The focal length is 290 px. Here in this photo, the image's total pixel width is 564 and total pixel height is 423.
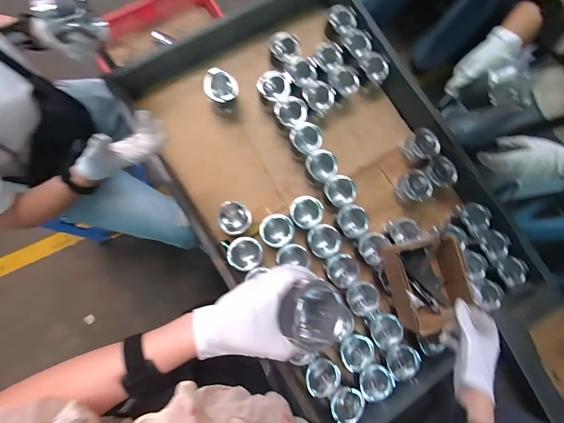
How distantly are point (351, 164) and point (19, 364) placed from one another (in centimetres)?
154.3

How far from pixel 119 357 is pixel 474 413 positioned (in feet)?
1.557

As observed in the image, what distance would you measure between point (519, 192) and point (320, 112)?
1.758 ft

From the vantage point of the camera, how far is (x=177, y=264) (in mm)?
1288

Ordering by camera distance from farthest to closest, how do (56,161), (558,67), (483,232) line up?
1. (483,232)
2. (56,161)
3. (558,67)

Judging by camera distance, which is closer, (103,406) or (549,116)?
(103,406)

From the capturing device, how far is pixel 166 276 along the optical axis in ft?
4.244

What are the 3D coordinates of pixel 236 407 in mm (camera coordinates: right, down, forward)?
(-43, 185, 270)

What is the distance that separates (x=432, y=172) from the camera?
78.5cm

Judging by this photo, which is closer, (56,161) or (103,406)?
(103,406)

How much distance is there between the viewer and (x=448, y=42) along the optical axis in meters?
1.181

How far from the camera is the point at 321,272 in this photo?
2.514 feet

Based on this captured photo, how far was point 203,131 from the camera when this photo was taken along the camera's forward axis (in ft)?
2.622

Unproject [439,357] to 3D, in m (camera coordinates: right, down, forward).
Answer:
(0.362, 0.336, 0.659)

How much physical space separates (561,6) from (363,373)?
82.5 centimetres

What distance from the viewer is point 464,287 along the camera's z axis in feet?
2.116

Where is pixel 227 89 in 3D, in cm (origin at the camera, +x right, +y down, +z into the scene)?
(-14.4, -32.2, 75.6)

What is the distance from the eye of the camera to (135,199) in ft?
2.698

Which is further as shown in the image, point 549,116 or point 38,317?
point 38,317

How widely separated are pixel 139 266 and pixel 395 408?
3.692ft

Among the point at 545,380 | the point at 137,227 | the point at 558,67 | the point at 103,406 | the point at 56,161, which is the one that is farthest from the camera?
the point at 545,380

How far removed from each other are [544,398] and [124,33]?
7.810 feet

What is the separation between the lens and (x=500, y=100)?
0.486 m
